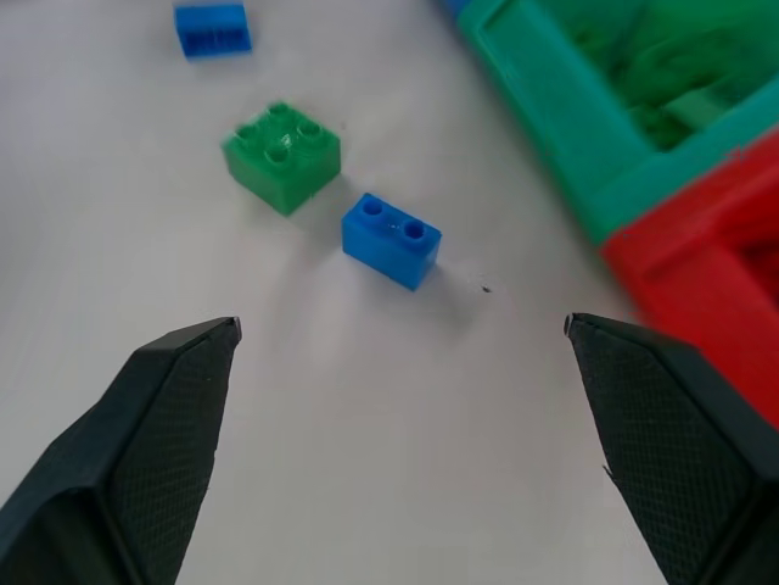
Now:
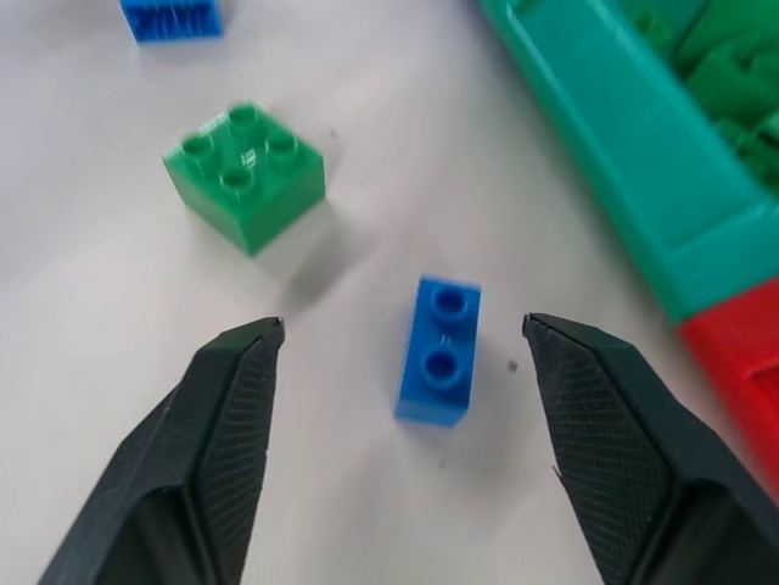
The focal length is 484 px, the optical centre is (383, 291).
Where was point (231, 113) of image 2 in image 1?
[269, 108]
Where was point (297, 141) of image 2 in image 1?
[321, 127]
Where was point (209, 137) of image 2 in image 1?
[256, 125]
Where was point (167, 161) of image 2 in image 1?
[224, 145]
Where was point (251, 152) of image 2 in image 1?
[286, 137]
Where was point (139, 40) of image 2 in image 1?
[187, 56]
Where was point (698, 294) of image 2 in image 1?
[611, 222]
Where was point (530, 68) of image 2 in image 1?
[494, 69]
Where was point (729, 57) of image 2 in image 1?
[647, 58]
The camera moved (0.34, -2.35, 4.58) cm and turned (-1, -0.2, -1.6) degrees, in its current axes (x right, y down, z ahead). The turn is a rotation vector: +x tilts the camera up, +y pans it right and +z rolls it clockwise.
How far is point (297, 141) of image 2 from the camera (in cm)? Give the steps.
In image 1: (321, 127)
Lens distortion: small
With the camera's turn undone = (321, 127) rotated by (1, 0.2, 1.6) degrees = (327, 116)
Shift in x = 327 − 297 = 30 px
Pixels from centre = 327 − 383 = -56 px
Depth = (focal length × move right − pixels from centre × move ahead) ÷ shift = (484 × 0.34 − (-56) × 4.58) ÷ 30 = (164.56 − (-256.48)) ÷ 30 = 421.04 ÷ 30 = 14.0 cm
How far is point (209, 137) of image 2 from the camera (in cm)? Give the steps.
In image 1: (256, 125)
Lens distortion: small
With the camera's turn undone = (256, 125) rotated by (1, 0.2, 1.6) degrees = (262, 112)
Shift in x = 262 − 209 = 53 px
Pixels from centre = 262 − 383 = -121 px
Depth = (focal length × move right − pixels from centre × move ahead) ÷ shift = (484 × 0.34 − (-121) × 4.58) ÷ 53 = (164.56 − (-554.18)) ÷ 53 = 718.74 ÷ 53 = 13.6 cm
